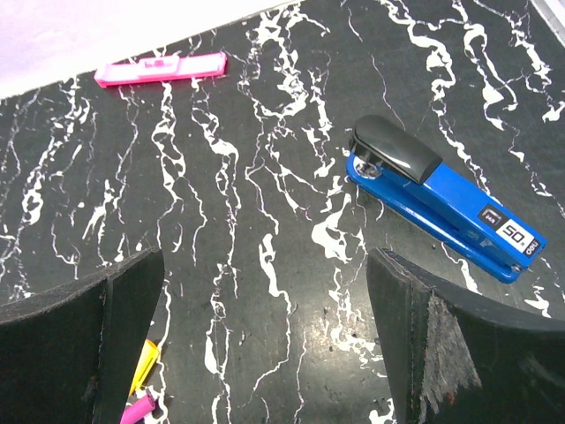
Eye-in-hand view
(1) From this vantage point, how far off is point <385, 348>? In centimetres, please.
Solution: 12
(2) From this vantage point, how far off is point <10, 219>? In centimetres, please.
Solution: 36
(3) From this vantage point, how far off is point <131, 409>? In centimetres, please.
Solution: 25
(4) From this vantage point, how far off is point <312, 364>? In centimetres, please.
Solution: 25
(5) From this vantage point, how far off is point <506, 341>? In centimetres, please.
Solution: 6
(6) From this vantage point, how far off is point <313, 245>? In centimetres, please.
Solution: 28
